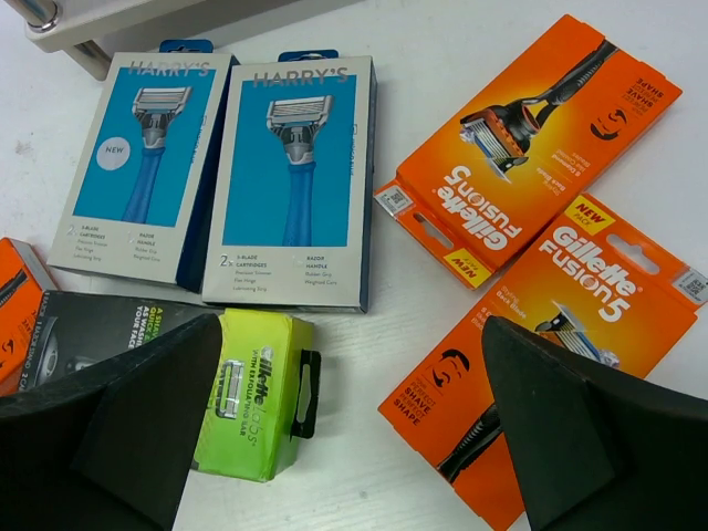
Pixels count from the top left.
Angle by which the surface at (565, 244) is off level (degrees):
3°
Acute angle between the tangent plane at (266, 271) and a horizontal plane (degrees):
1°
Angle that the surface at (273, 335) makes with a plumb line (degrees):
88°
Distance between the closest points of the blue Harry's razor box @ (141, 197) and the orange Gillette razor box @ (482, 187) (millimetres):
122 mm
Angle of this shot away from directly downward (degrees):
16°
